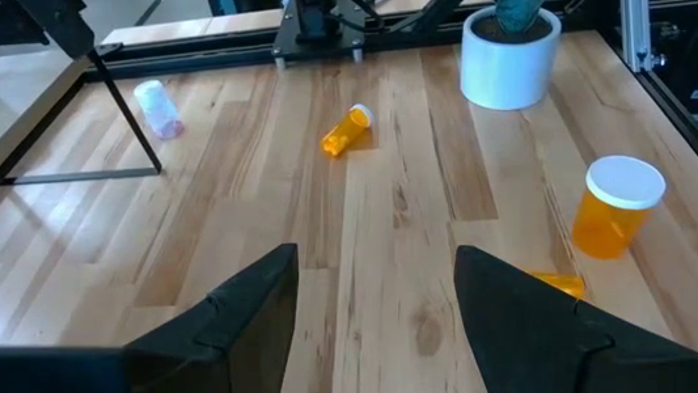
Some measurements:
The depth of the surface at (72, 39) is 25.0 centimeters.
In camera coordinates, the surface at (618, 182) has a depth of 28.7 centimeters.
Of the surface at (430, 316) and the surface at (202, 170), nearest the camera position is the surface at (430, 316).
